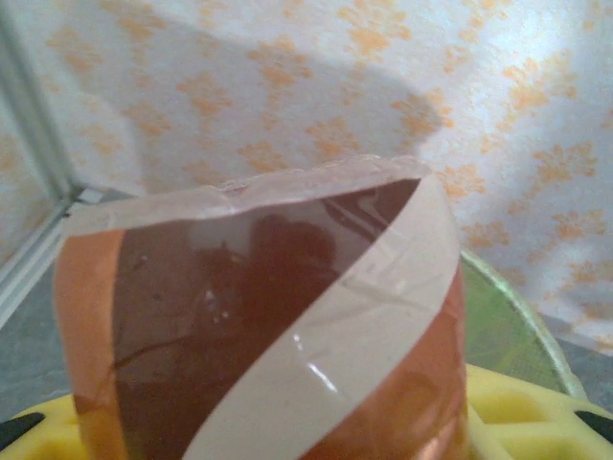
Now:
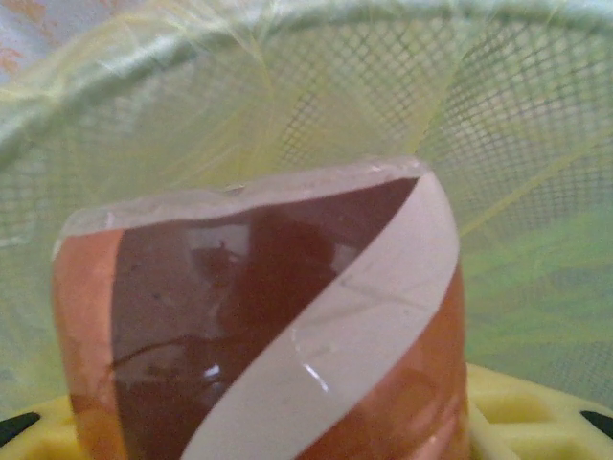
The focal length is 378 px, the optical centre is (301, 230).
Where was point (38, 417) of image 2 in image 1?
on the gripper
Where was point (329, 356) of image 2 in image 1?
moved
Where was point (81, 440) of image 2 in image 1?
on the gripper
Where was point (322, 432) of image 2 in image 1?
moved
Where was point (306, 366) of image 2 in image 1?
moved
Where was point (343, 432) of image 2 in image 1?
moved
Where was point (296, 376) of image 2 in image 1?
moved
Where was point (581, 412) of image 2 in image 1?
on the gripper
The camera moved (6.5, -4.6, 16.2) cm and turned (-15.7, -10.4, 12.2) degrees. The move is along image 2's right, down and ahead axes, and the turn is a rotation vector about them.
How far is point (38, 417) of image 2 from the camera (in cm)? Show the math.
In image 1: it moves with the camera, so can't triangulate
Depth ≈ 6.5 cm
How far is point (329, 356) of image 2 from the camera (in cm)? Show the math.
In image 1: it moved, so can't triangulate
Depth ≈ 5.4 cm
